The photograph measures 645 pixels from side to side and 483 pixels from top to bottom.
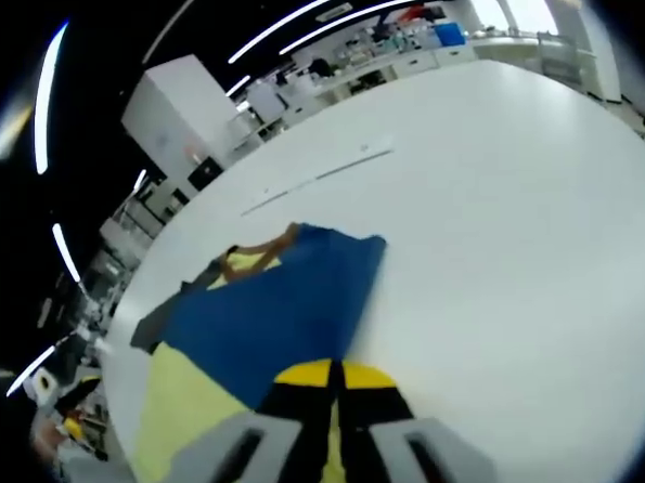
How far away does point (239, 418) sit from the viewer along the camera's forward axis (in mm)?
52

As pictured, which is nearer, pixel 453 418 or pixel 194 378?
pixel 453 418

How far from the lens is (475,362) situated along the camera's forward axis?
0.082m

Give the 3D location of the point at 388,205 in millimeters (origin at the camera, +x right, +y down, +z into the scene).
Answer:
(61, -34, 202)

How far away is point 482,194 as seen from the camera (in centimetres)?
14.7

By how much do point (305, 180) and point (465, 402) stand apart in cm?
34.1

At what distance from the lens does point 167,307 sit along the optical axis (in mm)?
360

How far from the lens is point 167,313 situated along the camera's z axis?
33.9 centimetres

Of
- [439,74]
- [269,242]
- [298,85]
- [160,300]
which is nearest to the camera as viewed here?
[269,242]

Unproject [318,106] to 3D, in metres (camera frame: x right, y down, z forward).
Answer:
(-0.055, -1.330, 1.954)

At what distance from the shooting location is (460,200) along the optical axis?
15.6 centimetres

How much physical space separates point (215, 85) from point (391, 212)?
3455 mm

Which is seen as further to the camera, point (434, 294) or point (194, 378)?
point (194, 378)

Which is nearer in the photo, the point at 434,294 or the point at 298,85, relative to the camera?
the point at 434,294

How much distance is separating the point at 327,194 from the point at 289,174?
16.2 centimetres

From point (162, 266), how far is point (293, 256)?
660 mm

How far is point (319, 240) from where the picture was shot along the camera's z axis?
0.676ft

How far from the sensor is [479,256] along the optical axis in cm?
12.0

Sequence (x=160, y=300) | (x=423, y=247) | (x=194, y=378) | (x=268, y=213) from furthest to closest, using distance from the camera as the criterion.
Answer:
(x=160, y=300)
(x=268, y=213)
(x=194, y=378)
(x=423, y=247)

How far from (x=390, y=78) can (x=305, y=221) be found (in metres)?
4.508

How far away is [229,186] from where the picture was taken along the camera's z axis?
0.685 m

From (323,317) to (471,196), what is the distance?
14.7 centimetres

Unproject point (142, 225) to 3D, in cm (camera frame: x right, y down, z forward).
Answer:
(-455.6, -47.0, 441.6)
